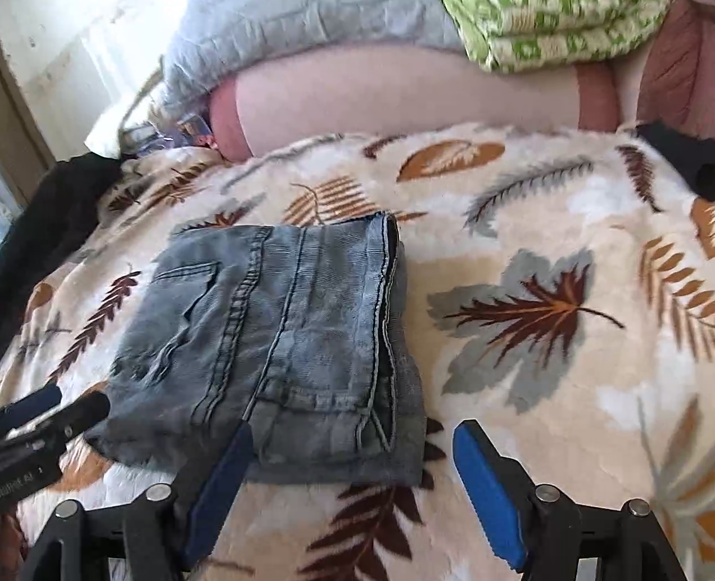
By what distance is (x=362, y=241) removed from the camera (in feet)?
0.835

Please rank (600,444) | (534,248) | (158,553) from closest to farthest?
1. (158,553)
2. (600,444)
3. (534,248)

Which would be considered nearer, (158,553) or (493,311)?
(158,553)

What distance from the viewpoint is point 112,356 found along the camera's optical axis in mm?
294

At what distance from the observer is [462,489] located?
0.522 ft

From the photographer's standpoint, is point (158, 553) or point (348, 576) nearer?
point (158, 553)

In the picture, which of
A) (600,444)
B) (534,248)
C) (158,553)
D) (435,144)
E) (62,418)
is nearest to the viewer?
(158,553)

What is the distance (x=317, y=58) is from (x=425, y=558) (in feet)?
2.229

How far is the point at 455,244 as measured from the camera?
30.3cm

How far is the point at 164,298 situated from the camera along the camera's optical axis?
25.7 centimetres

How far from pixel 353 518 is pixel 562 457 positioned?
12.5 centimetres

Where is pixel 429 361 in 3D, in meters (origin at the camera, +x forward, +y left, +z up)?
(0.225, -0.049, -0.047)

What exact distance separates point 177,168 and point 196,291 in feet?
1.630

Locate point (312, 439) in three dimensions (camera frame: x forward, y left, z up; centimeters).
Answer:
(16.6, 2.3, -7.6)

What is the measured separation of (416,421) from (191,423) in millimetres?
127

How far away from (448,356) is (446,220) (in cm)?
15.6

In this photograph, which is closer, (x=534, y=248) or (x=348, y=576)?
(x=348, y=576)

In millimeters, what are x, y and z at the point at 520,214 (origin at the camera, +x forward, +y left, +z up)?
(316, -162, 79)

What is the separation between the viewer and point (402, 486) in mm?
168

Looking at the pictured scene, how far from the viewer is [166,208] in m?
0.520

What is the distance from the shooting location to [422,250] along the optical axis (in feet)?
0.995

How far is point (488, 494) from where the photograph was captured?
0.077 m

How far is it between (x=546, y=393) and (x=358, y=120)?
531 mm
